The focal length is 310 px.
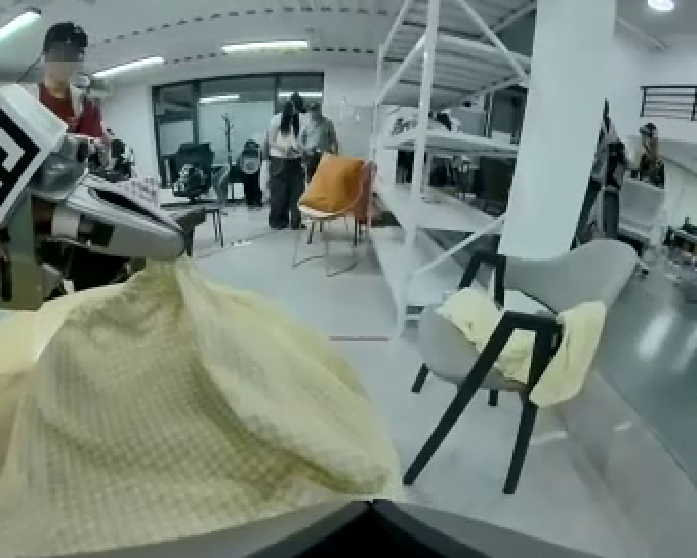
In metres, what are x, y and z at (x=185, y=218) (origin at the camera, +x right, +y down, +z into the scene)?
(-0.724, -0.289, 1.345)

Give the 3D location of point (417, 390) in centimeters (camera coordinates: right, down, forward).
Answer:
(29.8, 47.9, 125.8)

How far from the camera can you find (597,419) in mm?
906

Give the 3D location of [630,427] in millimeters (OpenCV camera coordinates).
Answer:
(1003, 476, 755)

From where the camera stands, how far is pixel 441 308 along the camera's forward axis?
980 mm

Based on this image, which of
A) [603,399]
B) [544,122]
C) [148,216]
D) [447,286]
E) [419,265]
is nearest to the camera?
[148,216]

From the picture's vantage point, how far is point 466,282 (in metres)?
1.058

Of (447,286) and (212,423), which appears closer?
(212,423)

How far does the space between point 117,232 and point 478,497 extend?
1.098m

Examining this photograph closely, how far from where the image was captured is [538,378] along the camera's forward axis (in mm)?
610

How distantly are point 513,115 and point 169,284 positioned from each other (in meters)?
7.669

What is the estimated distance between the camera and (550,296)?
867 millimetres

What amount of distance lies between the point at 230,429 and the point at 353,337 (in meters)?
1.529

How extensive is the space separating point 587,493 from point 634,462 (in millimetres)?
205

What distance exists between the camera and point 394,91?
7.686 feet

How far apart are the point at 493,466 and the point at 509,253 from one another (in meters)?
0.977

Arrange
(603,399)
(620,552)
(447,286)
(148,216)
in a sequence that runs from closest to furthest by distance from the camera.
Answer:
(148,216) < (620,552) < (603,399) < (447,286)

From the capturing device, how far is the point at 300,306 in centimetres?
201.6

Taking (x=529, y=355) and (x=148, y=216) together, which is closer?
(x=148, y=216)

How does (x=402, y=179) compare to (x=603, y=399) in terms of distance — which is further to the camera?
(x=402, y=179)

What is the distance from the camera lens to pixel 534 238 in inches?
50.64

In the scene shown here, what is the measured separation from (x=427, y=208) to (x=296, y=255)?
1.508m

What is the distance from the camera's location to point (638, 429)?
0.723 meters
